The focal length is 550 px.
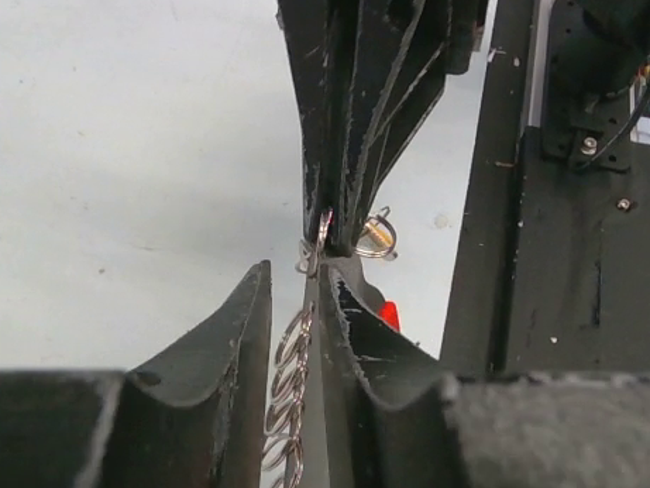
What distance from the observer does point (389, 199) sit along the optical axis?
0.431m

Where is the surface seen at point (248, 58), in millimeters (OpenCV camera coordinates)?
(-70, -171, 496)

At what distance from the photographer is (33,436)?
0.032 m

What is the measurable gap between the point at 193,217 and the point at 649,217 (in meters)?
0.347

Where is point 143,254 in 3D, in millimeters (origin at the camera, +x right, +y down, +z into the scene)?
(-134, 8, 401)

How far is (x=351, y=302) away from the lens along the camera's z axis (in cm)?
11.6

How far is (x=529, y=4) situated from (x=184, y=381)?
589mm

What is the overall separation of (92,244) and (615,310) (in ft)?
1.239

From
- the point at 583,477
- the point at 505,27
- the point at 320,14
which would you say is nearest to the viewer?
the point at 583,477

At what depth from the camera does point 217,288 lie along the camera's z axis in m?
0.392

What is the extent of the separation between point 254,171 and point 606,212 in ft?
0.899

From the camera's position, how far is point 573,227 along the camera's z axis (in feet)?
1.383

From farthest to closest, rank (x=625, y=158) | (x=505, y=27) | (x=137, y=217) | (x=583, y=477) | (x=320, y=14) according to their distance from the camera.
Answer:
1. (x=505, y=27)
2. (x=625, y=158)
3. (x=137, y=217)
4. (x=320, y=14)
5. (x=583, y=477)

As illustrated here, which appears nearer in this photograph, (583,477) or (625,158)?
(583,477)

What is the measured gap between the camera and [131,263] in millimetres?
398

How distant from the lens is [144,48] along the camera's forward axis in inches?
19.59

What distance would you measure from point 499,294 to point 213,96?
286 millimetres

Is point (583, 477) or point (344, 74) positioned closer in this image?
point (583, 477)

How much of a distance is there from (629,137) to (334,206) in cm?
37.8

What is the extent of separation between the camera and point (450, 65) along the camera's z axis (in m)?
0.200

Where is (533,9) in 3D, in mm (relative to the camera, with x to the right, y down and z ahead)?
(210, -237, 549)

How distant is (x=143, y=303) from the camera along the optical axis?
0.384 meters

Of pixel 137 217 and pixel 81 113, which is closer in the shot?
pixel 137 217
